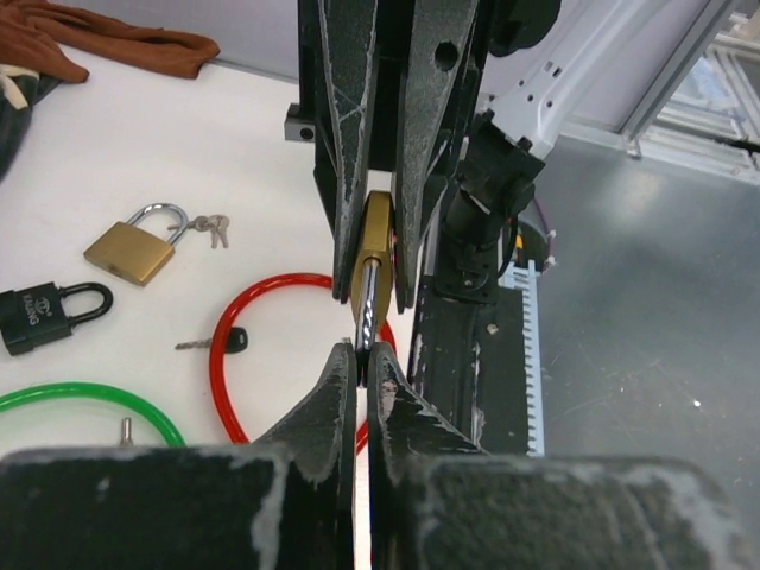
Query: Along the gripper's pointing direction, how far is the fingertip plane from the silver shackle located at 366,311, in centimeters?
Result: The silver shackle located at 366,311: 0.7 centimeters.
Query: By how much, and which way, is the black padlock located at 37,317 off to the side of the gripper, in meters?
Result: Close to 0.277 meters left.
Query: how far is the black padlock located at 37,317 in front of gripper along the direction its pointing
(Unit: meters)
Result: I'd say 0.173 meters.
